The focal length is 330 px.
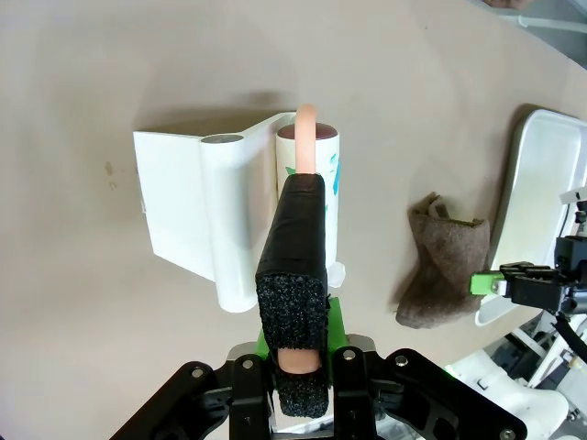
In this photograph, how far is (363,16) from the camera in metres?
0.24

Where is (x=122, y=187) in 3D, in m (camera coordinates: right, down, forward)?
(-0.137, -0.038, 0.229)

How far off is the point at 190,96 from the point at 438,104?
0.24 m

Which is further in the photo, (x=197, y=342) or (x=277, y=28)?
(x=197, y=342)

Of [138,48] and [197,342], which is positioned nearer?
[138,48]

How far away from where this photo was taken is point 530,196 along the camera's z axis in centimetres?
44.4

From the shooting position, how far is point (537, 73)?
33.9 cm

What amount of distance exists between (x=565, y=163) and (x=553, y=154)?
68 mm

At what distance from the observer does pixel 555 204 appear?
49.8 cm

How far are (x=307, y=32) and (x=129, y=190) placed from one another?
0.19 m

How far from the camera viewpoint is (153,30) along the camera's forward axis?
18.7cm

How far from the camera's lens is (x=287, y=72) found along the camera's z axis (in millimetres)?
239

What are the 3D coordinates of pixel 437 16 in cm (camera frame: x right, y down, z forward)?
(13.5, -21.7, 25.7)

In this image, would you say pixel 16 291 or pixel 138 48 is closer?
pixel 138 48

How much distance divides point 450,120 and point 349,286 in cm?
21.6

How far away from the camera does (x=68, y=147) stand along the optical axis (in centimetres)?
19.8

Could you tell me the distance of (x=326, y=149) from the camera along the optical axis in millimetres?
179

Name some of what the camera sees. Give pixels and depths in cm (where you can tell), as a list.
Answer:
- paper roll (332,170)
- stand (183,211): 21.4 cm
